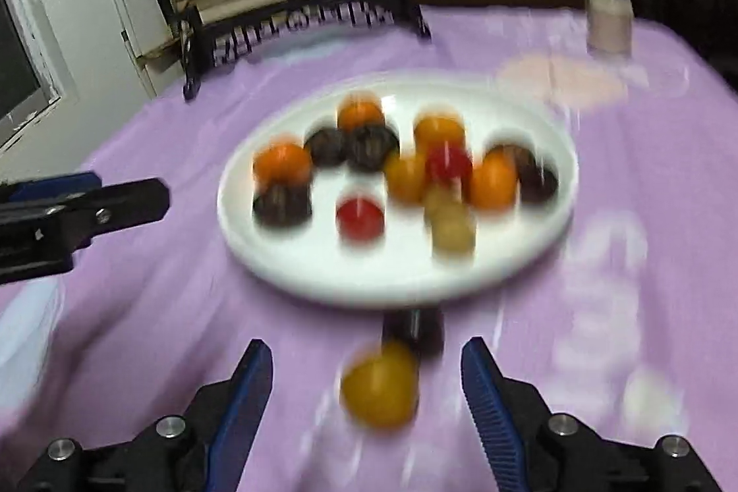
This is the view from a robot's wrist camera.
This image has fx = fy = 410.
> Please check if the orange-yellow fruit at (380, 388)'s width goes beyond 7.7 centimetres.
No
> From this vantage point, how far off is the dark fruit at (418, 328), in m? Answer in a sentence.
Measured from the camera, the dark fruit at (418, 328) is 0.189 metres away.
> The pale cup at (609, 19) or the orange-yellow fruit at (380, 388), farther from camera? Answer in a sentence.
Between the pale cup at (609, 19) and the orange-yellow fruit at (380, 388), the more distant from the lens is the pale cup.
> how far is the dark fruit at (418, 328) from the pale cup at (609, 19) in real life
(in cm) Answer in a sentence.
The dark fruit at (418, 328) lies at a distance from the pale cup at (609, 19) of about 48.4 centimetres.
